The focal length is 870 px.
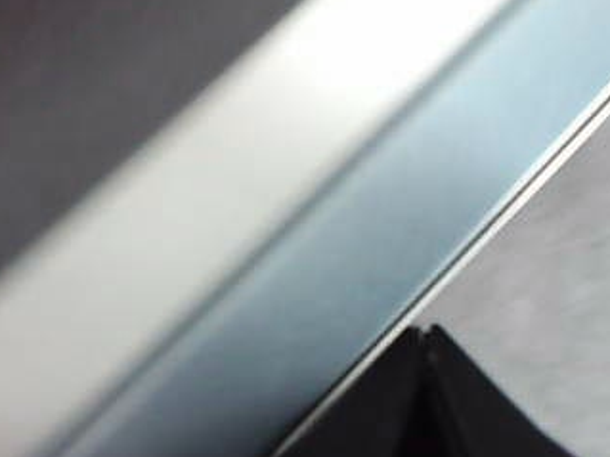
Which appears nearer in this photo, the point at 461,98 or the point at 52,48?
the point at 461,98

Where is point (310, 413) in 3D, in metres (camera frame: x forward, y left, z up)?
(0.124, -0.001, -0.026)

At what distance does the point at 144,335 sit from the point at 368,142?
0.132 feet

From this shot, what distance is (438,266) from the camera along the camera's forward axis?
0.125 m

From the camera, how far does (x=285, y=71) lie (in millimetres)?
123

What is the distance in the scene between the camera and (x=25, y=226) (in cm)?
17.3

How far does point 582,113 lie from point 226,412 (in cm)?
6.6

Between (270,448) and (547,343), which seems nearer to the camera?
(270,448)

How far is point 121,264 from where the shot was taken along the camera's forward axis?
122 mm

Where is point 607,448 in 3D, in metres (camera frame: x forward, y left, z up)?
(0.183, -0.065, -0.047)

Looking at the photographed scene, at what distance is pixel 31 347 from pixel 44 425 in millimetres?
10

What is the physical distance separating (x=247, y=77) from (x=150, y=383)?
4.4 centimetres

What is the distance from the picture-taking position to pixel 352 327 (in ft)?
0.406

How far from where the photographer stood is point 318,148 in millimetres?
123

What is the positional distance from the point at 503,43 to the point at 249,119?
0.038m

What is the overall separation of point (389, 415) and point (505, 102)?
5.0 cm

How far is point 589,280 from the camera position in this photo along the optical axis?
0.607ft

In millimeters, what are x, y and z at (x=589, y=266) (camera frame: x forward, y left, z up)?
(185, -62, -9)

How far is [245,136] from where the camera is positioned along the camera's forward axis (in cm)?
12.3

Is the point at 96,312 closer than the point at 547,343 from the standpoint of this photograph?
Yes

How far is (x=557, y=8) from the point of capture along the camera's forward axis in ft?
0.404
